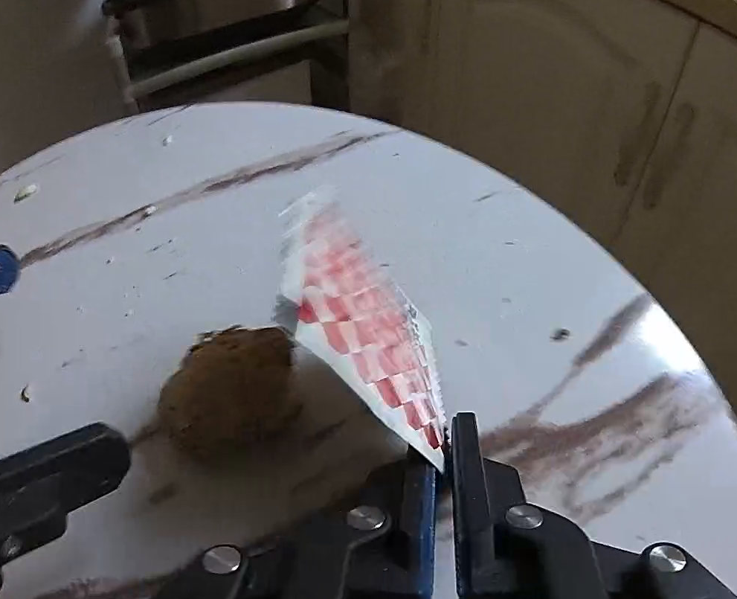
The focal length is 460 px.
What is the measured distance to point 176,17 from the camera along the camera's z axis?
0.60 m

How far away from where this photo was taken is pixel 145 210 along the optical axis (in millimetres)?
218

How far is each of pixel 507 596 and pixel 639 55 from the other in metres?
0.54

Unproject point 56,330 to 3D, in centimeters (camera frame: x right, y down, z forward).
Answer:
(-14.4, 1.2, 17.4)

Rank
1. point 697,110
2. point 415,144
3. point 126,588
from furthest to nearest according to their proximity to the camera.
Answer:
1. point 697,110
2. point 415,144
3. point 126,588

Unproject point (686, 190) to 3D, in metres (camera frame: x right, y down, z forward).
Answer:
(0.358, -0.130, 0.422)

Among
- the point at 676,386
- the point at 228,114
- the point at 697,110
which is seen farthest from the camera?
the point at 697,110

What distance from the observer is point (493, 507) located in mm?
86

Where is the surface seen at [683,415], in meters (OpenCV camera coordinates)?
(0.112, 0.042, 0.132)

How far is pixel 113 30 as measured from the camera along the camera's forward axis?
60.1 cm

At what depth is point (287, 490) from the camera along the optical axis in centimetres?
13.1

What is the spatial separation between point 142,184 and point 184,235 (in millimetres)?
63

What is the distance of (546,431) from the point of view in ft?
0.45

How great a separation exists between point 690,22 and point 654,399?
1.406ft

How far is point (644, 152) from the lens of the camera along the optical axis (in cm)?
45.3

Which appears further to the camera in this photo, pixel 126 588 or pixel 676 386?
pixel 676 386

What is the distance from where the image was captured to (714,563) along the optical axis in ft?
0.32

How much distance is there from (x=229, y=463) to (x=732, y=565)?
172 mm

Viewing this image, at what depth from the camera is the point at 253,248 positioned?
0.20 metres

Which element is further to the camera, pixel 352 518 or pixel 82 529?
pixel 82 529

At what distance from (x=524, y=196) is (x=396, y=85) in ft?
2.52

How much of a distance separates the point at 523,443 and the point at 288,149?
0.622 ft

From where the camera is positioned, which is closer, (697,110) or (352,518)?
(352,518)
